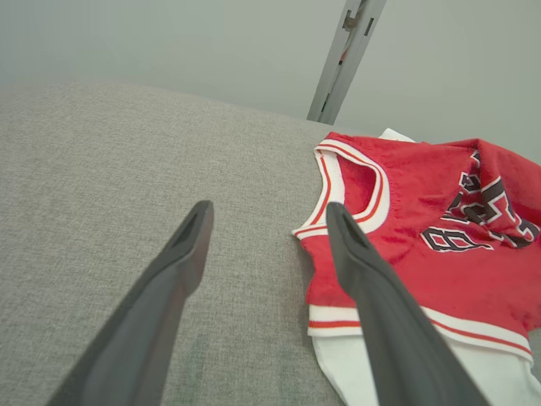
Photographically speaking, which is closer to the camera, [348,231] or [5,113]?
[348,231]

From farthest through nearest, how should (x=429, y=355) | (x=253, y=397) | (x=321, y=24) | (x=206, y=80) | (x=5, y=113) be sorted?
(x=206, y=80) → (x=321, y=24) → (x=5, y=113) → (x=253, y=397) → (x=429, y=355)

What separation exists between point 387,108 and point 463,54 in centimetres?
19.6

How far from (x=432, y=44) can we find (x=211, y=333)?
0.750m

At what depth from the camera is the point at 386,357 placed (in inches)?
2.46

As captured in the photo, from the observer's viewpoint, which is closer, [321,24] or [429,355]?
[429,355]

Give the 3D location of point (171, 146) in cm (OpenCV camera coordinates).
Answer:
(-9.7, -5.6, 26.9)

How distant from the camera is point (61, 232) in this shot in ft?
0.577

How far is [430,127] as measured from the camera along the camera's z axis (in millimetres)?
760

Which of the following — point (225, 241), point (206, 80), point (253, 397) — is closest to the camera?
point (253, 397)

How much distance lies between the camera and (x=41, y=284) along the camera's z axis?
0.151 m

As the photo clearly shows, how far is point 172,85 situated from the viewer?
2.117ft

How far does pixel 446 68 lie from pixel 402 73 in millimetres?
106

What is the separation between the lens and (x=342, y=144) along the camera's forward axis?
309mm

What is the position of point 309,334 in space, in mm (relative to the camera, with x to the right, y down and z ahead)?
(24, 80, 170)

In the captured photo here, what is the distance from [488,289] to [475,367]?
0.214ft

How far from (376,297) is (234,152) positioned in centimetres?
23.9

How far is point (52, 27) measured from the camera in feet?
1.786

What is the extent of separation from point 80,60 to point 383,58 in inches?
27.28

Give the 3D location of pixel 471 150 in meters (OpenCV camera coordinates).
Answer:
(0.191, -0.050, 0.265)

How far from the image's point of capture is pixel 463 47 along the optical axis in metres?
0.628

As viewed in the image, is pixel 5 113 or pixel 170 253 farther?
pixel 5 113

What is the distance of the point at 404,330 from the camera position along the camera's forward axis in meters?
0.063
